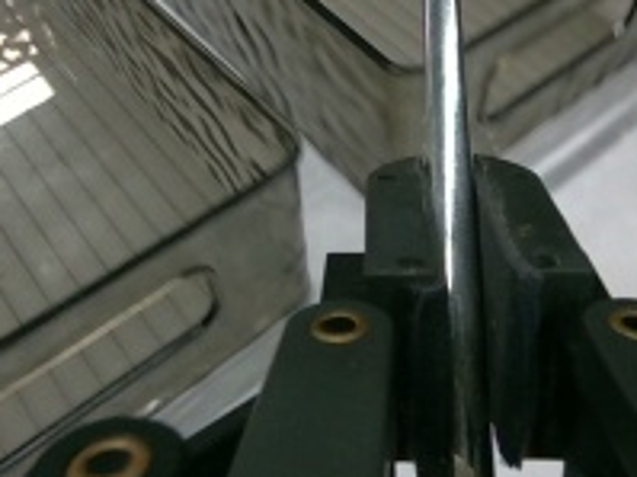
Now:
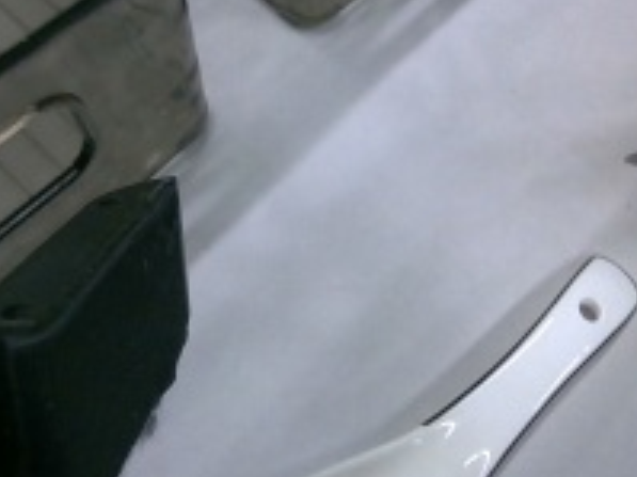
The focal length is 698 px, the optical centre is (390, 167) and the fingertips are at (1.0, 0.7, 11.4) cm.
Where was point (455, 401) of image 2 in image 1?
out of view
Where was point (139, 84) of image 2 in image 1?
[259, 261]
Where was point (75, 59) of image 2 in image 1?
[214, 241]
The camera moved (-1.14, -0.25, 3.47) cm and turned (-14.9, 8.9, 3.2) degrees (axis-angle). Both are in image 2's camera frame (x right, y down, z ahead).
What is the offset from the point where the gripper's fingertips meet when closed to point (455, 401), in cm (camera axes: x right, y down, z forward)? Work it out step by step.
Match in image 1: out of view, so can't triangulate
Depth ≈ 16.7 cm
Right of the camera = (x − centre x) × depth / focal length = (455 − 390) × 16.7 / 698 = 1.6 cm
Down from the camera = (y − centre y) × depth / focal length = (401 − 167) × 16.7 / 698 = 5.6 cm
Offset = (right, down, depth) − fingertips = (1.6, 5.6, 16.7) − (1.0, 0.7, 11.4) = (0.6, 4.9, 5.3) cm
Is that point where the fingertips would close? no
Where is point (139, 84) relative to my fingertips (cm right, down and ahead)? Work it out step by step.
Match in image 1: (259, 261)
Lens distortion: small
With the camera's turn undone = (259, 261) rotated by (14.9, -8.9, -3.2) degrees = (143, 89)
Parallax in y = 89 − 84 = 5 px, too small to triangulate
Depth ≈ 14.7 cm
Right of the camera = (x − centre x) × depth / focal length = (139 − 390) × 14.7 / 698 = -5.3 cm
Down from the camera = (y − centre y) × depth / focal length = (84 − 167) × 14.7 / 698 = -1.7 cm
Offset = (right, down, depth) − fingertips = (-5.3, -1.7, 14.7) − (1.0, 0.7, 11.4) = (-6.3, -2.4, 3.3) cm
Is that point where the fingertips would close? no
